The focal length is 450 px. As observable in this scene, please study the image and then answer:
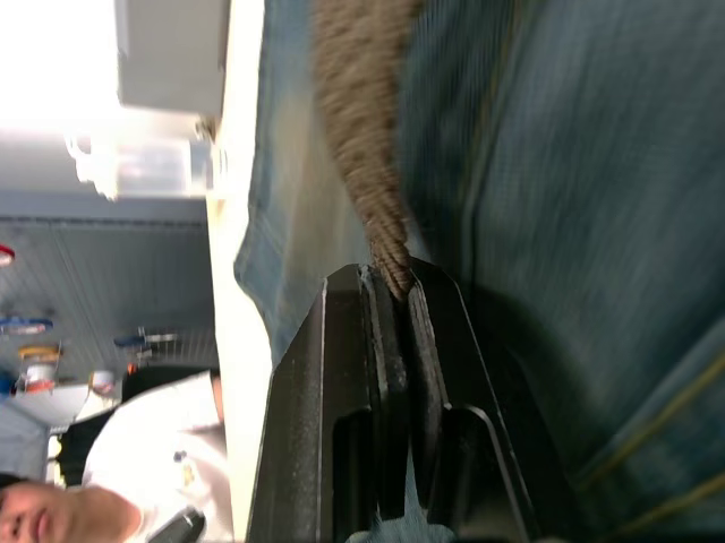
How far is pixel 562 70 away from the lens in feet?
0.245

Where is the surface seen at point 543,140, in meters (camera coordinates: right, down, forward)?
(0.032, -0.022, 0.078)

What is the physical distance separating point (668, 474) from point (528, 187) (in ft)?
0.164

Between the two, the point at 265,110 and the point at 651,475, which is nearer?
the point at 651,475

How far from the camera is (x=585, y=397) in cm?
7.3

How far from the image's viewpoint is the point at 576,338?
0.075 meters

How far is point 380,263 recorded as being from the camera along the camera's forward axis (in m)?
0.079

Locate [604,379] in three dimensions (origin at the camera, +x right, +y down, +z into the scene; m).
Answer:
(0.039, 0.019, 0.070)

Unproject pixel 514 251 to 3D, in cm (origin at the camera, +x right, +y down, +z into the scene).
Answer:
(2.9, -0.2, 8.4)

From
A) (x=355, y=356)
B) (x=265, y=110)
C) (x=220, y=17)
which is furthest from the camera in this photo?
(x=220, y=17)

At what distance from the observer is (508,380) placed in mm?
61

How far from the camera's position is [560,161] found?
76 millimetres

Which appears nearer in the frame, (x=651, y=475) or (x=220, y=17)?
(x=651, y=475)

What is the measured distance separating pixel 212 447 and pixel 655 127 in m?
0.964

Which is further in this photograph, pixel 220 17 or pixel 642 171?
pixel 220 17

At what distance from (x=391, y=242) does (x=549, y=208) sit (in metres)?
0.029

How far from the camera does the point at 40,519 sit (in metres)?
0.761

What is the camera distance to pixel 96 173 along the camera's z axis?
489 mm

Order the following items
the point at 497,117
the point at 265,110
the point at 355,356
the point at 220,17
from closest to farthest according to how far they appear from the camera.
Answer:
the point at 355,356 < the point at 497,117 < the point at 265,110 < the point at 220,17

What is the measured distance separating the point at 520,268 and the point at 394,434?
0.133 feet

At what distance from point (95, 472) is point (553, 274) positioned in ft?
3.619

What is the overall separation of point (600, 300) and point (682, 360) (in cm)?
1.4

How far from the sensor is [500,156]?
0.280ft
